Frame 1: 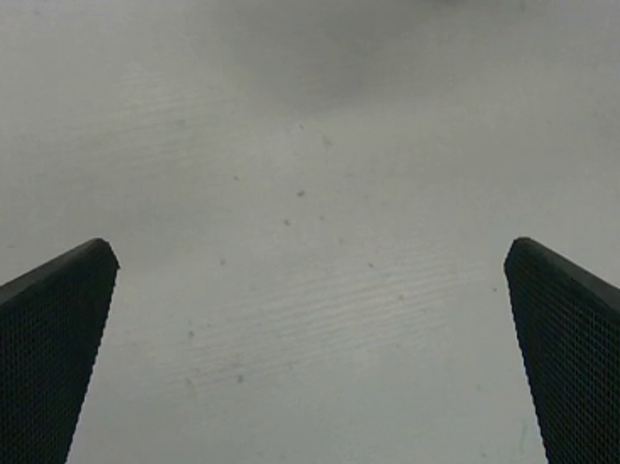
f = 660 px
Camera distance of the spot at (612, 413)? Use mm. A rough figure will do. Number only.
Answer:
87
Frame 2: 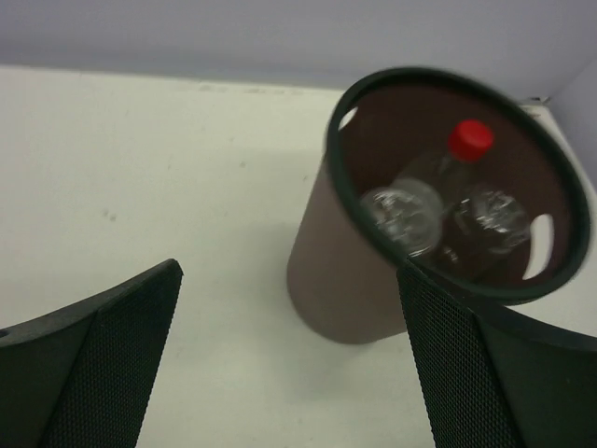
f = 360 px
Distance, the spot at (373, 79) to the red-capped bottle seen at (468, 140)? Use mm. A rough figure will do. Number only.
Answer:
92
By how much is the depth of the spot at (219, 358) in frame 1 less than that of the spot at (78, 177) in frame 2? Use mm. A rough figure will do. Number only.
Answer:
129
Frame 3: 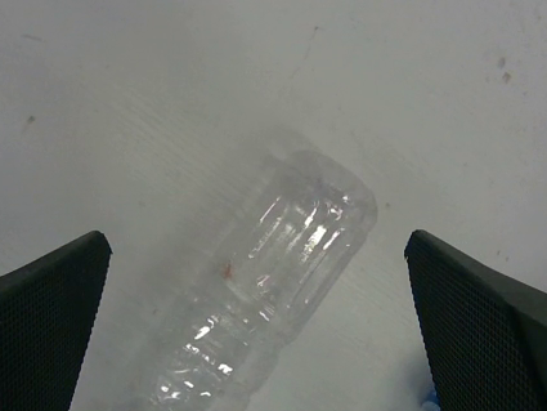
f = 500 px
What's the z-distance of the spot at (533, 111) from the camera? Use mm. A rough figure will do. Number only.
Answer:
353
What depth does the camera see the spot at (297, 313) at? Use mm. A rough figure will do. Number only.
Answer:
308
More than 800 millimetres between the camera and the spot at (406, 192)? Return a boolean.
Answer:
False
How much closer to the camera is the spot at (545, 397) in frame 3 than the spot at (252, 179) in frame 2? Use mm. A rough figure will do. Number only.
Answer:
435
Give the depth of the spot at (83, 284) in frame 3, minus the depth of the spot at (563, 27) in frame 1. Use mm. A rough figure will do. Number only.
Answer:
-226
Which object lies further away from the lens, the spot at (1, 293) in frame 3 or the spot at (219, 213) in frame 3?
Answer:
spot at (219, 213) in frame 3
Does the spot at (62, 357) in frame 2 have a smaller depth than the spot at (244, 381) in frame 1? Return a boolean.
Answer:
True
